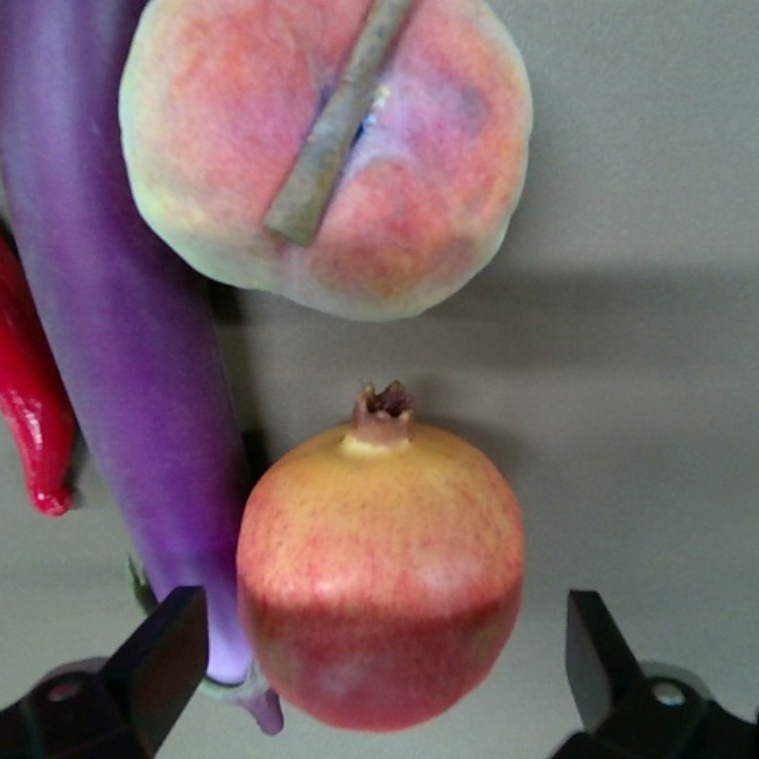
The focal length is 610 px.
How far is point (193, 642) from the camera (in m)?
0.141
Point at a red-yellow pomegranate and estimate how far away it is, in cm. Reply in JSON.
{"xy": [381, 541], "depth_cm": 13.4}
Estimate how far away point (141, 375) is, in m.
0.151
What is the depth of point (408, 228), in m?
0.112
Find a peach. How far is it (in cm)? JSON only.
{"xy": [230, 79], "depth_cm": 9.8}
